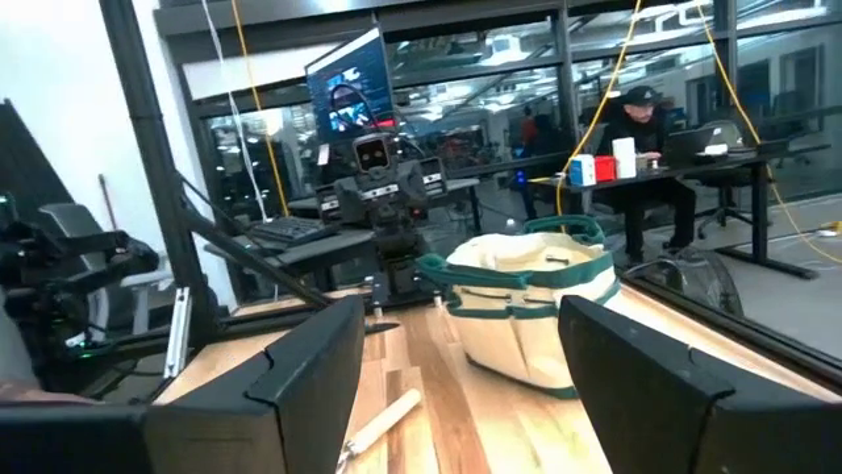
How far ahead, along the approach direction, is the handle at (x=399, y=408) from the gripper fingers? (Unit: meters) approx. 0.257 meters
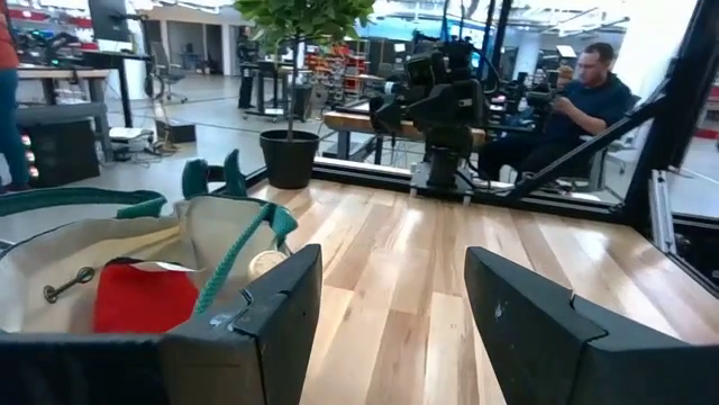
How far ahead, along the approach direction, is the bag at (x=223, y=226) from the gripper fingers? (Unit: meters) approx. 0.151 meters
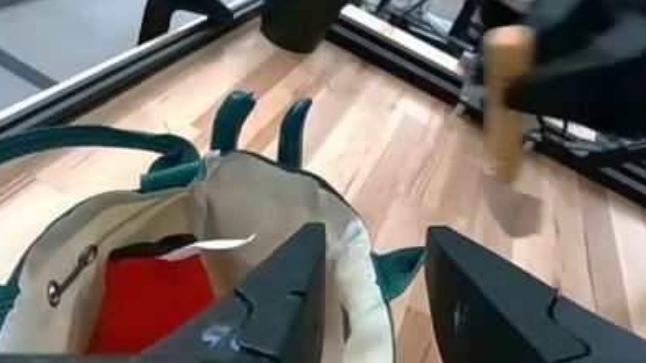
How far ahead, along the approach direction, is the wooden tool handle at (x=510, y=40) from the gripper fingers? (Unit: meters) approx. 0.150 meters
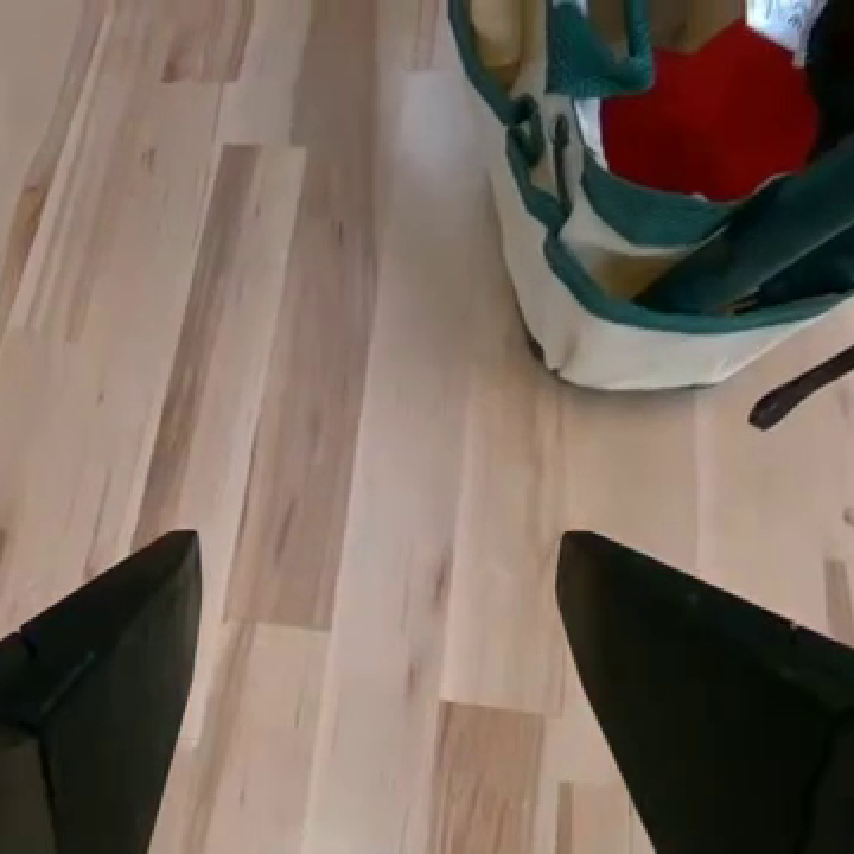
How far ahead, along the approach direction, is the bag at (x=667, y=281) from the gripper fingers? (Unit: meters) approx. 0.120 meters
